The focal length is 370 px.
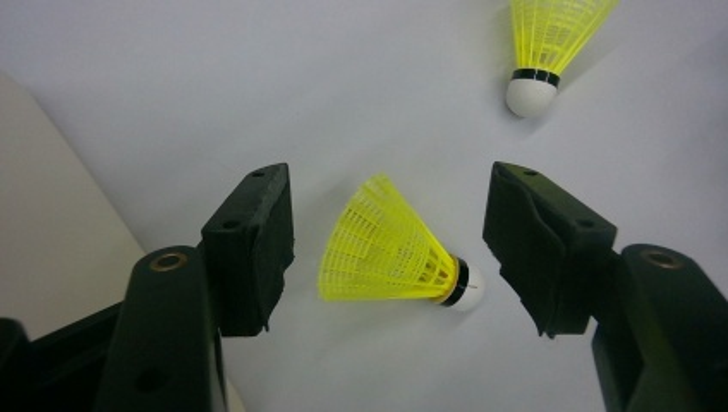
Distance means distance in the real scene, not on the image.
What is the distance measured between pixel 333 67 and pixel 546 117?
137 millimetres

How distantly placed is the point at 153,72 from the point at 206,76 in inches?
1.16

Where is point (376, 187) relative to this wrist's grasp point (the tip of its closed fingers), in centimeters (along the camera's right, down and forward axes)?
(0.2, -0.5, 8.6)

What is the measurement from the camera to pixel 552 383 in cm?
20.5

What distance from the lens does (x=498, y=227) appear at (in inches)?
4.00

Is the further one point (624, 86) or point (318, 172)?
point (624, 86)

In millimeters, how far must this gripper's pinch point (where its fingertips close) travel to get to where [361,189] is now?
93

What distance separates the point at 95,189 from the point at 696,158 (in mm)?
359

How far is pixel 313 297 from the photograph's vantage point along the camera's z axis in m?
0.200

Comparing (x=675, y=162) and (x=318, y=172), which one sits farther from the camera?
(x=675, y=162)

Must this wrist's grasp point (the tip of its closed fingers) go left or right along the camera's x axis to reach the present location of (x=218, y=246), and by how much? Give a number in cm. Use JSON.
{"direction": "left", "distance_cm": 3.4}

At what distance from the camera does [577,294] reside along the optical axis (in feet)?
0.257

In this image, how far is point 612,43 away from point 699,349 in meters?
0.267

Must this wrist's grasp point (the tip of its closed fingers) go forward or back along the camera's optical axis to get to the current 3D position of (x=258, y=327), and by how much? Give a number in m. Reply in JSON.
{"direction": "back", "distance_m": 0.026}

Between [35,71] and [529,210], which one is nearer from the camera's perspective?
[529,210]

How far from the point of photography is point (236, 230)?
0.075 meters

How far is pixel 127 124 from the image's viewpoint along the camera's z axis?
205 millimetres

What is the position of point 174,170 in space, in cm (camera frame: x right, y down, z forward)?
(-10.4, -2.0, 20.3)

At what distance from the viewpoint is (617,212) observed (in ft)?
0.749

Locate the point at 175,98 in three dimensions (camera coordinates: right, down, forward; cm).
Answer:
(-10.7, -6.1, 21.1)

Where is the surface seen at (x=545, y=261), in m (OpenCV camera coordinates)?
(0.040, 0.012, 0.082)

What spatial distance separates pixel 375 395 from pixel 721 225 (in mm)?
241

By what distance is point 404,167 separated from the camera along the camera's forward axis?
8.60 inches

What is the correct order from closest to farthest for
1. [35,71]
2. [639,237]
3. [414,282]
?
[414,282] → [35,71] → [639,237]

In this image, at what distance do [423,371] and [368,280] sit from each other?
6.0 centimetres

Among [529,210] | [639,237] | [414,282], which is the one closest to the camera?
[529,210]

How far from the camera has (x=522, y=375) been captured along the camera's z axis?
20.4 cm
